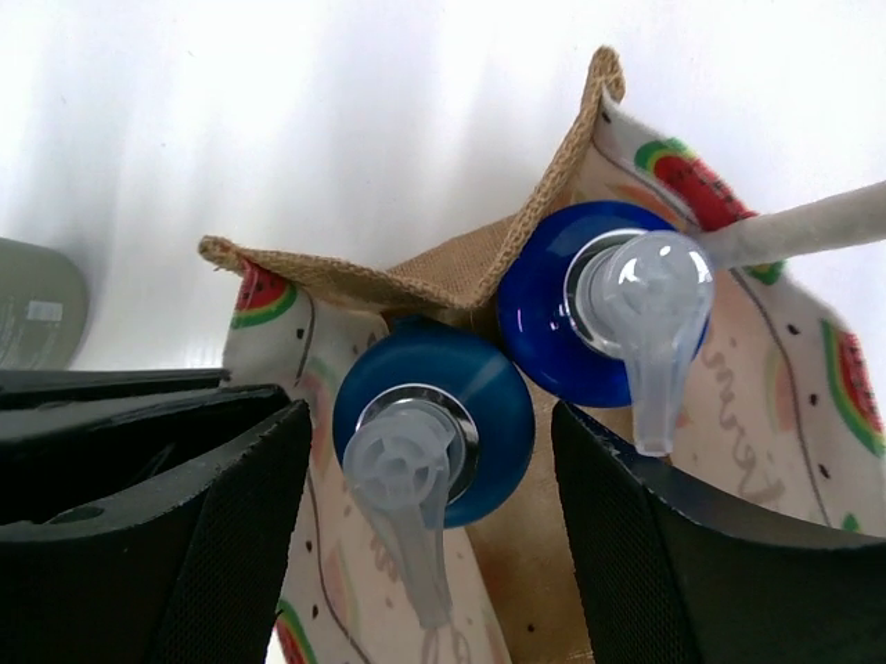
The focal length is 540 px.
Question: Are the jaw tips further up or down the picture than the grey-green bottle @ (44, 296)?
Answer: down

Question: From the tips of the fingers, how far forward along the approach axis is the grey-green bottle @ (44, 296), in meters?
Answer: 0.110

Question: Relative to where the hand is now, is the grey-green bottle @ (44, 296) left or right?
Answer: left

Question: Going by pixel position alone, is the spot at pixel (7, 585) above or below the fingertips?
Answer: below

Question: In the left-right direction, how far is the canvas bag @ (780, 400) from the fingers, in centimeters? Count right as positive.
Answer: 9.6

